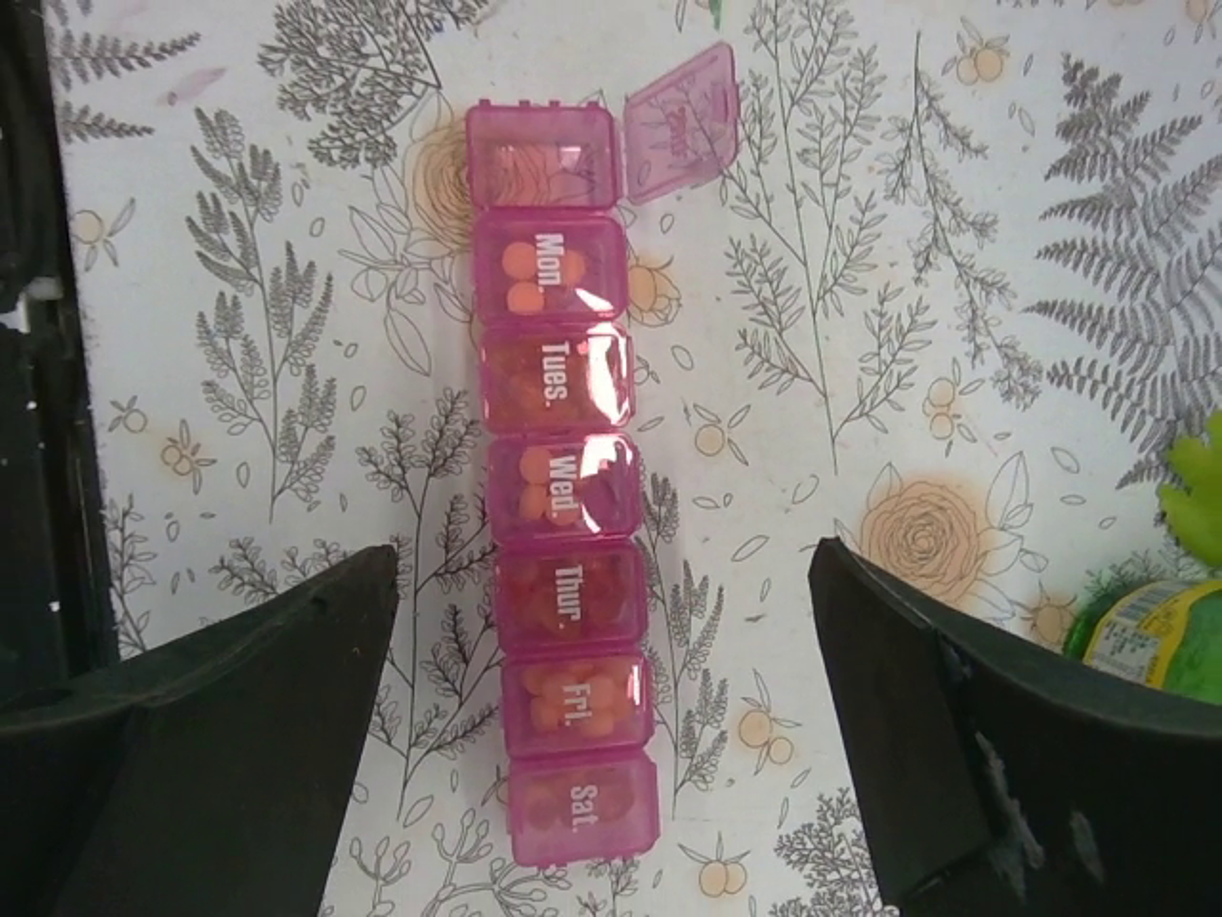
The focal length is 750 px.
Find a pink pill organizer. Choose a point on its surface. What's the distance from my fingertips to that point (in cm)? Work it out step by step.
Where the fingertips would meet: at (604, 563), depth ~ 14.9 cm
Pink pill organizer: at (548, 167), depth ~ 19.3 cm
Ahead = object depth - fingertip depth = 19.3 - 14.9 = 4.4 cm
Right of the fingertips ~ -1.5 cm
Down from the fingertips ~ -9.7 cm
Straight-line distance = sqrt(ahead**2 + right**2 + down**2) = sqrt(4.4**2 + (-1.5)**2 + (-9.7)**2) = 10.8 cm
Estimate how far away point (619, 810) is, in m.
0.198
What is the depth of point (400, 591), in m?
0.210
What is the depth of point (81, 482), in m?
0.198
